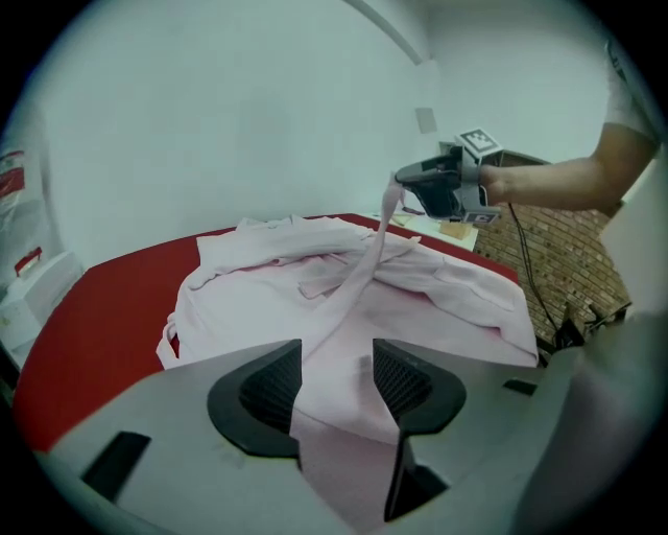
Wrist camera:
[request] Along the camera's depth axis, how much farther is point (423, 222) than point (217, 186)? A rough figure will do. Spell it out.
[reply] Forty-three centimetres.
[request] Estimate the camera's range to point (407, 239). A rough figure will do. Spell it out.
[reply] Forty-three centimetres.
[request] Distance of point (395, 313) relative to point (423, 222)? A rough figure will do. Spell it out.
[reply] Eighty-four centimetres.
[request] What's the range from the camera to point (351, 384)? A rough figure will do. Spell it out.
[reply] Eleven centimetres.
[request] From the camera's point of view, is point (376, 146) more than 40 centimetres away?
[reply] Yes.
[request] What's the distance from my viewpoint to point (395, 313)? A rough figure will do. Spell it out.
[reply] Nineteen centimetres.
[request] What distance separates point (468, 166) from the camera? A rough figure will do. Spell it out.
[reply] Seventeen centimetres.
